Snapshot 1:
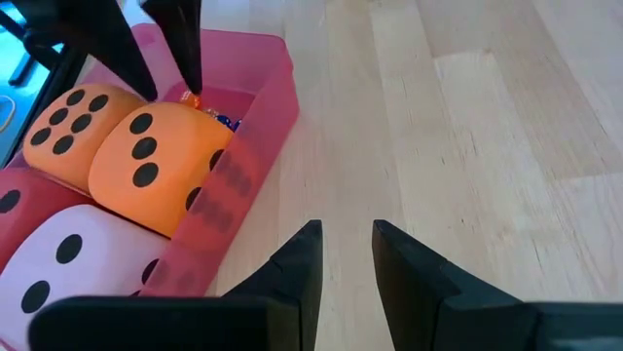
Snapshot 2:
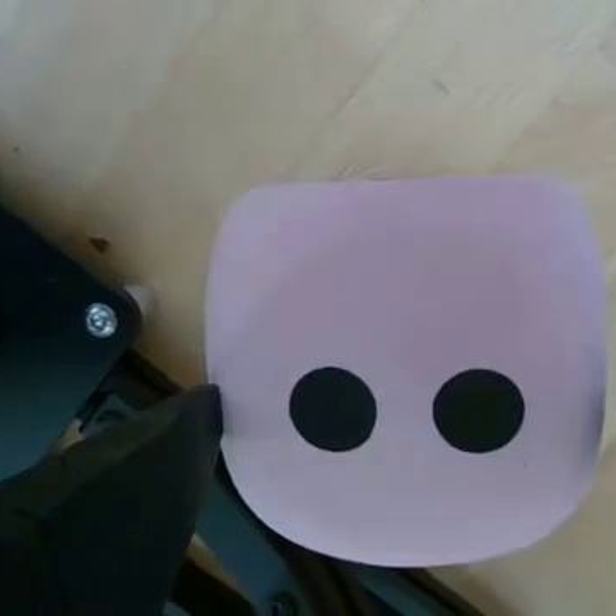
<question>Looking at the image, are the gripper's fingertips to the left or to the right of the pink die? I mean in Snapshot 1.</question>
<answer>right</answer>
